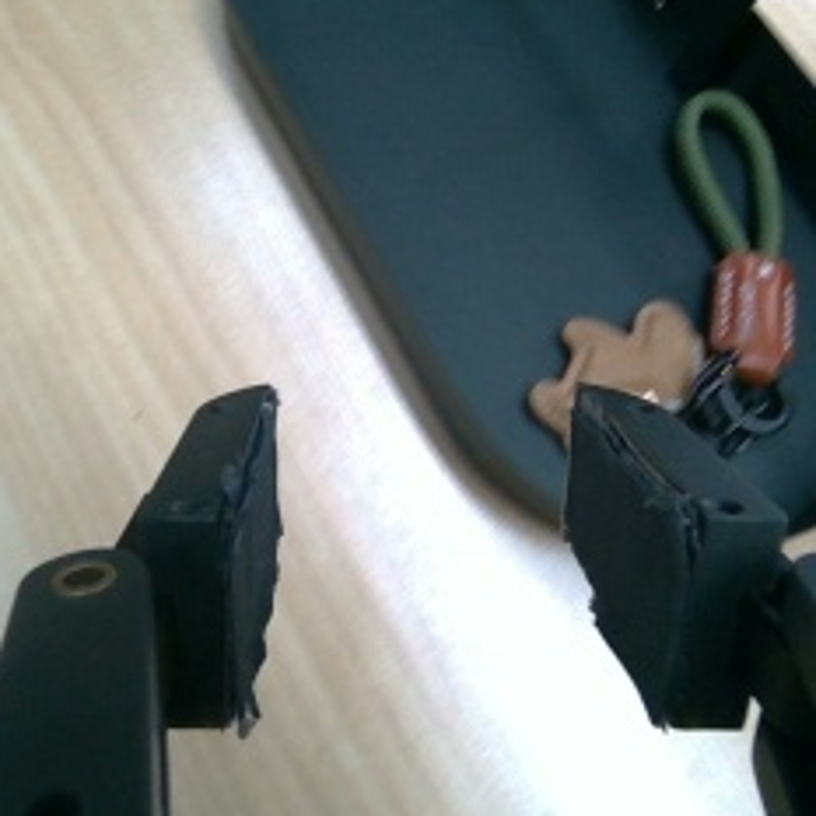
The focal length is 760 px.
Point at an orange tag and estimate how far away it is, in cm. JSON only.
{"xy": [754, 278], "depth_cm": 24.3}
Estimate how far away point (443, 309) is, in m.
0.244
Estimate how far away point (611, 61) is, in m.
0.273
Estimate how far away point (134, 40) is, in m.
0.270
